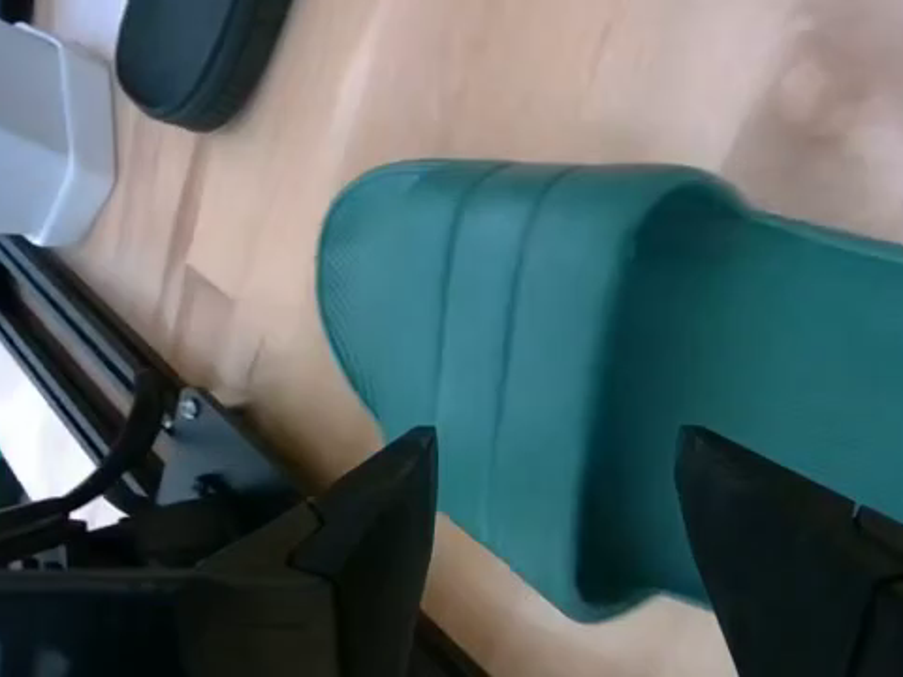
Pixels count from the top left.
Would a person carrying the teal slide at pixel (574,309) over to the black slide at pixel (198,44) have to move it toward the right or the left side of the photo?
left

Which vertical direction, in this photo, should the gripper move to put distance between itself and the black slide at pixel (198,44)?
down

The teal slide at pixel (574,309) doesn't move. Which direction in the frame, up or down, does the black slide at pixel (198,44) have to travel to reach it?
down

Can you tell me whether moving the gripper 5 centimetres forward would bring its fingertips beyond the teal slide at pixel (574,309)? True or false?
true

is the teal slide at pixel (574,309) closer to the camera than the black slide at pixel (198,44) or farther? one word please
closer

